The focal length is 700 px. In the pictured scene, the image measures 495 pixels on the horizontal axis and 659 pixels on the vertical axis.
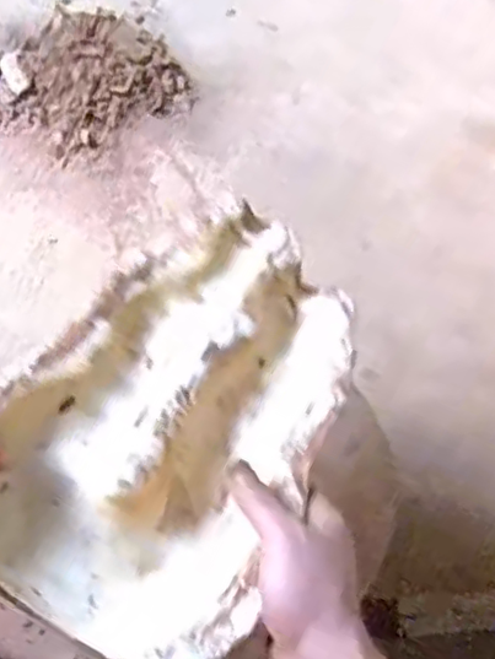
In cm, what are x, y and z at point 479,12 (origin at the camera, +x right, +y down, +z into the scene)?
(50.2, -68.9, 181.3)

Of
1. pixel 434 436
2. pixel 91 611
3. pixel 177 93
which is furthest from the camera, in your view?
pixel 177 93

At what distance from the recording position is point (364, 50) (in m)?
1.649

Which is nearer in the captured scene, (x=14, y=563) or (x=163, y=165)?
(x=14, y=563)

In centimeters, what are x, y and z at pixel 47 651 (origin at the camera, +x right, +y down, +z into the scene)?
(-24.6, 39.8, 79.8)

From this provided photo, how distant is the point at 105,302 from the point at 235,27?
4.242 feet

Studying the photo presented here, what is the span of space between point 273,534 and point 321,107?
4.151ft

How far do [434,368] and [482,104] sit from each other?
68.3cm

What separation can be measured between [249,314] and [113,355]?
0.106 m

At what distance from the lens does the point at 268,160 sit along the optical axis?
144.9 centimetres

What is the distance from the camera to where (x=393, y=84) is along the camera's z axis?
160.2 centimetres

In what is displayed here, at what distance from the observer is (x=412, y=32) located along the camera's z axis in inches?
67.69

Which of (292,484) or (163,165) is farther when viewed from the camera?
(163,165)

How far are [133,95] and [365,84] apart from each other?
0.493 meters

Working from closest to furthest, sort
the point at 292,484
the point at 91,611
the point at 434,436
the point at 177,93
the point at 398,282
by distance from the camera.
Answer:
1. the point at 91,611
2. the point at 292,484
3. the point at 434,436
4. the point at 398,282
5. the point at 177,93

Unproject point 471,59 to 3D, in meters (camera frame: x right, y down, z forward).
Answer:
(0.451, -0.545, 1.670)

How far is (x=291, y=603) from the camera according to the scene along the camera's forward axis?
0.400 m

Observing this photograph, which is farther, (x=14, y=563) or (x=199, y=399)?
(x=199, y=399)

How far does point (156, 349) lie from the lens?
531 mm

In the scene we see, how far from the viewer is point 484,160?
5.031 ft

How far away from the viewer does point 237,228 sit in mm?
587

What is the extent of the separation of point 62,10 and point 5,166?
17.18 inches

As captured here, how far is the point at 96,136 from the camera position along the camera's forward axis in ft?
4.436
